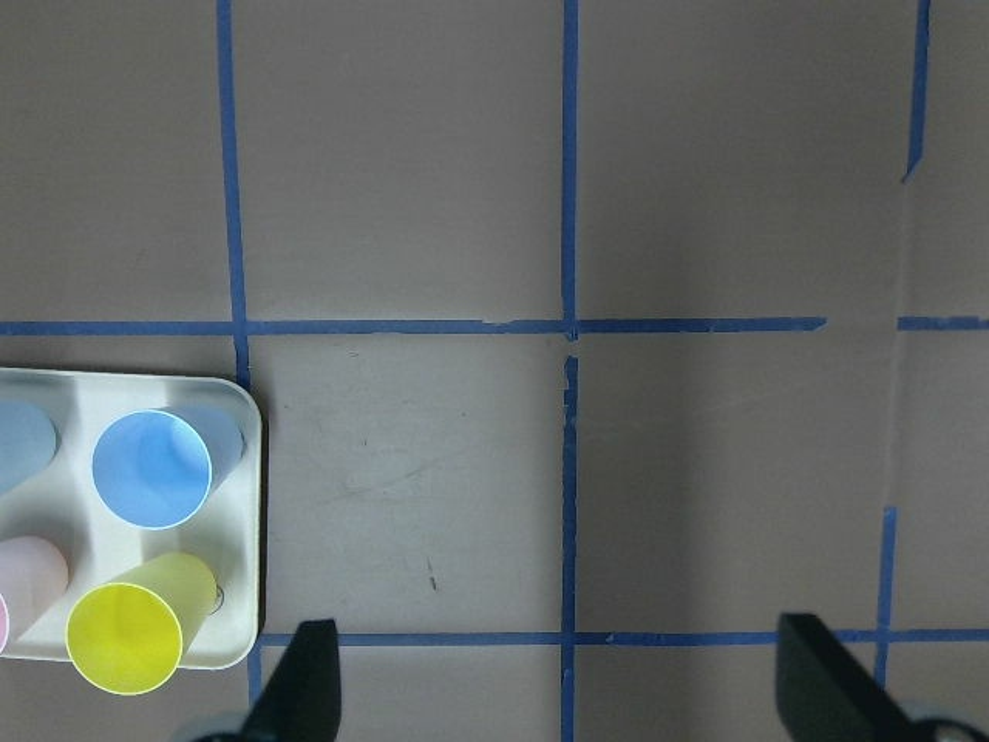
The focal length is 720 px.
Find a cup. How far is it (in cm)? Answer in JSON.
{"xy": [132, 626], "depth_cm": 50.1}
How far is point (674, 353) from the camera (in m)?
0.521
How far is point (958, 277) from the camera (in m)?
0.514
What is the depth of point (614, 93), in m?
0.498
